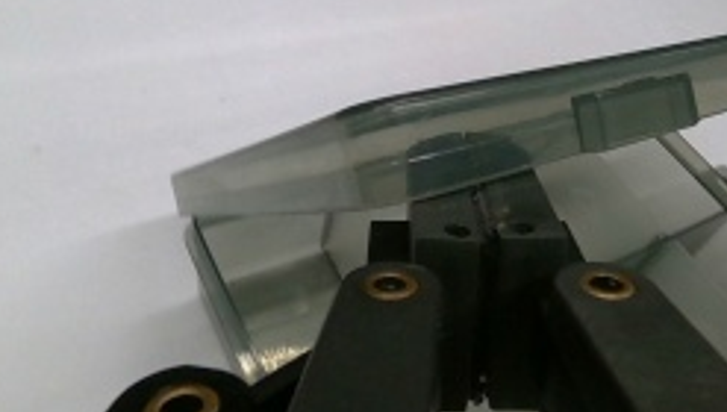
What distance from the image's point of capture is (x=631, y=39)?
0.375 metres

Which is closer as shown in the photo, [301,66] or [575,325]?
[575,325]

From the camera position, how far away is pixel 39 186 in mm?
236

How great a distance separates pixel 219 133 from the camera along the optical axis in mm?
268

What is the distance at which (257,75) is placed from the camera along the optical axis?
0.293 m

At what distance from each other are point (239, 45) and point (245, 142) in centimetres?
6.2

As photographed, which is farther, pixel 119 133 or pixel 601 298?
pixel 119 133

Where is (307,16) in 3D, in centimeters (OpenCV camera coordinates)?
(-2.8, -9.7, 32.8)

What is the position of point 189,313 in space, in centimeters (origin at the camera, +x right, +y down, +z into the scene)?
(-5.6, 3.5, 21.5)

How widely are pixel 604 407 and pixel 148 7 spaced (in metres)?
0.302

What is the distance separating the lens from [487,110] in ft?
0.284

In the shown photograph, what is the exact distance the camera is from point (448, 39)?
33.8 centimetres

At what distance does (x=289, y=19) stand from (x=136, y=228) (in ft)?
0.469

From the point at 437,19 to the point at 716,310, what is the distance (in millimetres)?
212

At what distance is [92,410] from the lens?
0.192 m

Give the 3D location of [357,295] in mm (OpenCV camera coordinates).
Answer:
(0, 10, 71)

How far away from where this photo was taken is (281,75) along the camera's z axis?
0.296 m

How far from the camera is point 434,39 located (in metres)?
0.336

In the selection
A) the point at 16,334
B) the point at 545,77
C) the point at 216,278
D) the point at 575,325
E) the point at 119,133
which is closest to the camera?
the point at 575,325

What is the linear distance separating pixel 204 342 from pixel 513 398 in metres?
0.145

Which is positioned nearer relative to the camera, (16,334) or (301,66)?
(16,334)

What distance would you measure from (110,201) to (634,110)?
19.5cm

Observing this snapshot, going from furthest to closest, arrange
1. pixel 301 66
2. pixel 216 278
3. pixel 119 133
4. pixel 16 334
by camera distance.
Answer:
pixel 301 66
pixel 119 133
pixel 16 334
pixel 216 278
